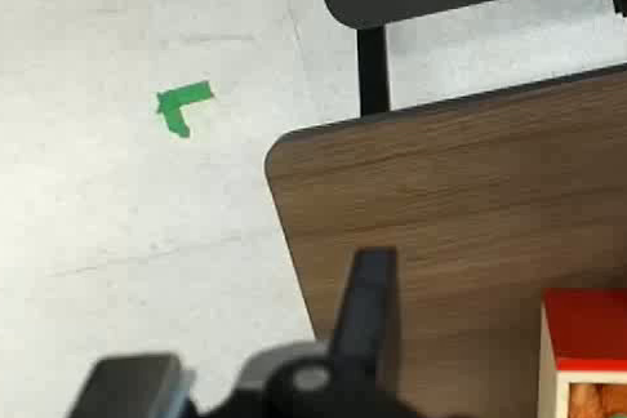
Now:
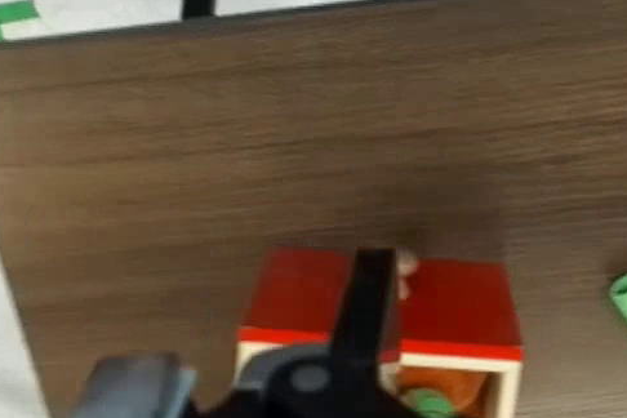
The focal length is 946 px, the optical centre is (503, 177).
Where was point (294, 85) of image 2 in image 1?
[557, 147]
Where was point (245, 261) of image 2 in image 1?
[516, 303]
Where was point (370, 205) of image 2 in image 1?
[625, 247]
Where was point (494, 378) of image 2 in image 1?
out of view
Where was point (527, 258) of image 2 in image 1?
out of view
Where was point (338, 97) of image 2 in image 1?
[596, 154]
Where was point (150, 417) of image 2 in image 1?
on the gripper
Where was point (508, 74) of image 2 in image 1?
out of view
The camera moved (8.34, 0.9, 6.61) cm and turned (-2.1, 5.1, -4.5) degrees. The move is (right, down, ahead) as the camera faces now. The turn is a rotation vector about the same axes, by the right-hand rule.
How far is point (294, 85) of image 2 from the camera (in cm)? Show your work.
In image 1: (557, 147)
Lens distortion: small
Without the rotation = (557, 147) rotated by (2.1, -5.1, 4.5) degrees = (476, 113)
Parallax in x = 476 - 294 = 182 px
Pixels from centre = 476 - 503 = -27 px
Depth = (focal length · move right - pixels from centre · move ahead) / parallax = (946 · 8.34 - (-27) · 6.61) / 182 = (7889.64 - (-178.47)) / 182 = 8068.11 / 182 = 44.3 cm
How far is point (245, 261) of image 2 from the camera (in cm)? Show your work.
In image 1: (516, 303)
Lens distortion: small
Without the rotation = (516, 303) rotated by (2.1, -5.1, 4.5) degrees = (423, 266)
Parallax in x = 423 - 245 = 178 px
Pixels from centre = 423 - 503 = -80 px
Depth = (focal length · move right - pixels from centre · move ahead) / parallax = (946 · 8.34 - (-80) · 6.61) / 178 = (7889.64 - (-528.8)) / 178 = 8418.44 / 178 = 47.3 cm
